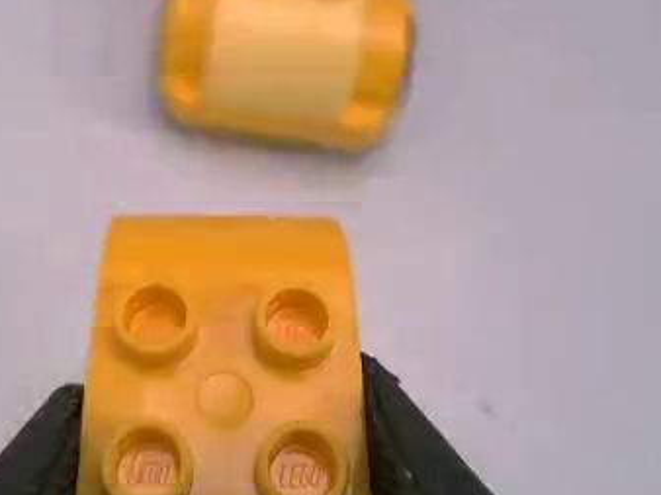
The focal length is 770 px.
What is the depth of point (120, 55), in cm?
20.6
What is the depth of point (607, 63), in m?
0.208
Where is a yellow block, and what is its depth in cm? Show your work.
Position in the image: (225, 486)
Edges: (85, 412), (362, 412)
Span in pixels = 362 − 85 = 277 px
Physical span ≈ 3.2 cm
Distance from the camera = focal length × physical span ÷ span in pixels = 770 × 3.2 ÷ 277 = 8.9 cm
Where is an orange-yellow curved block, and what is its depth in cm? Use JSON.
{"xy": [290, 12], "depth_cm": 16.5}
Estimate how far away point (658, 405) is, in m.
0.163
